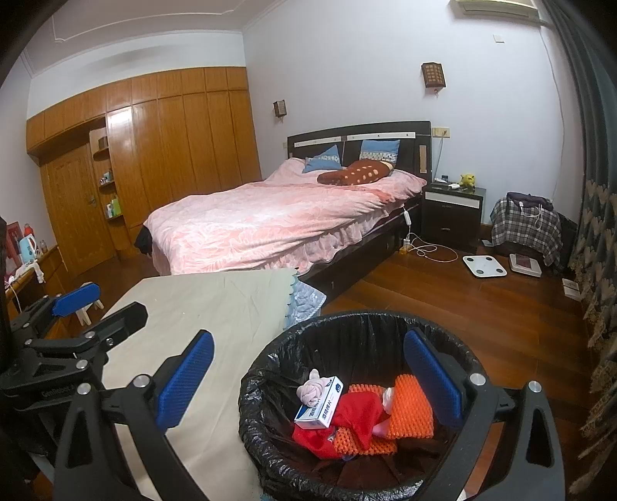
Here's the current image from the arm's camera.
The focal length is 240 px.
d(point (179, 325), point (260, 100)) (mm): 3853
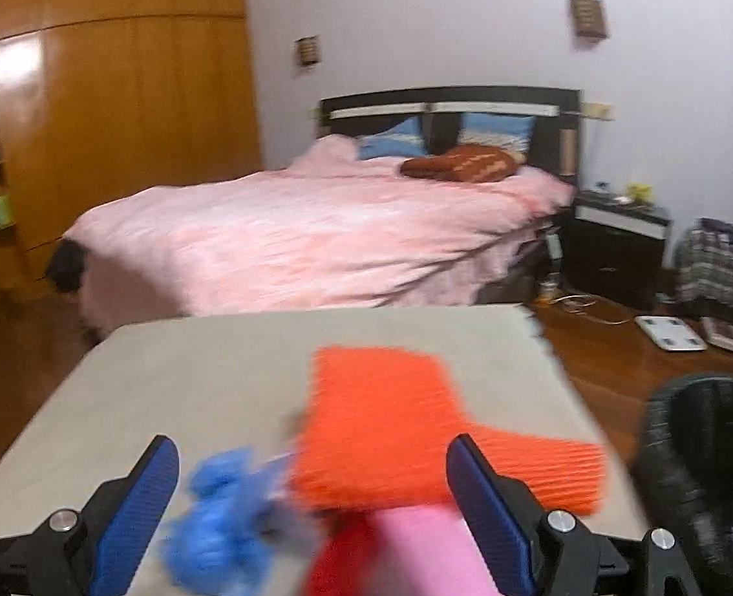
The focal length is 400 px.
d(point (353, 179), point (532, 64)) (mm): 1370
